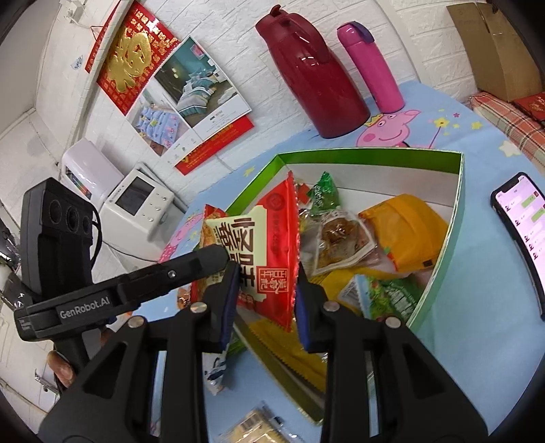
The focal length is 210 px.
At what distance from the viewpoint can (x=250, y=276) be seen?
11.6 cm

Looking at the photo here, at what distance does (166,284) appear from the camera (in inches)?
4.17

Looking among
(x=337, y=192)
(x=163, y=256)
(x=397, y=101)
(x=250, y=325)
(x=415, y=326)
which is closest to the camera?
(x=415, y=326)

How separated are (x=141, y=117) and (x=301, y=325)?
30.00 inches

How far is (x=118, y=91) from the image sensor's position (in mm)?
517

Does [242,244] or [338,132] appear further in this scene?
[338,132]

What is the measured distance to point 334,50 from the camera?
365mm

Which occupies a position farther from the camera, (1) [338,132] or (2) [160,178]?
(2) [160,178]

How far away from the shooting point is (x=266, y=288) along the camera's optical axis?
0.110m

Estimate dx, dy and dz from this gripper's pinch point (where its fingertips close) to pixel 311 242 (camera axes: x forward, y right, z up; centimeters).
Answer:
(8.6, 5.0, 0.7)

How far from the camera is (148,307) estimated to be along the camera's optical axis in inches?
16.78

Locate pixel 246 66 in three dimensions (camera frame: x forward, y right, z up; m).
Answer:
(0.442, -0.043, 0.381)

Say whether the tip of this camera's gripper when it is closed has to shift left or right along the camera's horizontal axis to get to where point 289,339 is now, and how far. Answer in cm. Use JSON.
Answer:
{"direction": "right", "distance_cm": 1.9}

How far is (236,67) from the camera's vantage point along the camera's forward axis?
44.7 centimetres

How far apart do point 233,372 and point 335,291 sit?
153mm

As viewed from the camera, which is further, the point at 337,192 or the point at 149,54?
the point at 149,54

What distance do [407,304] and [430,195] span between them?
124 mm

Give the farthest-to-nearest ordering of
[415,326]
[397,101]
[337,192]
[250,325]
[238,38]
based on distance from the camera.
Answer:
[238,38] → [397,101] → [337,192] → [250,325] → [415,326]

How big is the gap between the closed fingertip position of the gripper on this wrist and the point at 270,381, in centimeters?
12.8

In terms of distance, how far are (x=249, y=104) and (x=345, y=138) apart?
28.7 centimetres

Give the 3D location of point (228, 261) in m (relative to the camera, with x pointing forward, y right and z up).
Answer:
(0.128, -0.022, -0.030)

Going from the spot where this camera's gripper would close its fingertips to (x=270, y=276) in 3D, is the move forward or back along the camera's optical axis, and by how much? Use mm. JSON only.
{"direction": "back", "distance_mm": 21}

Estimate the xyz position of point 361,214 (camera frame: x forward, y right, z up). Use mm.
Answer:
(186, 94, 0)

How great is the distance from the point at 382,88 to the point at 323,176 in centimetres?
24.6

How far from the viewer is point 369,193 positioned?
0.237m

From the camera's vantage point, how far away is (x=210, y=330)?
0.069 metres

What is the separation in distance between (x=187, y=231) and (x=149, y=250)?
30.7 cm
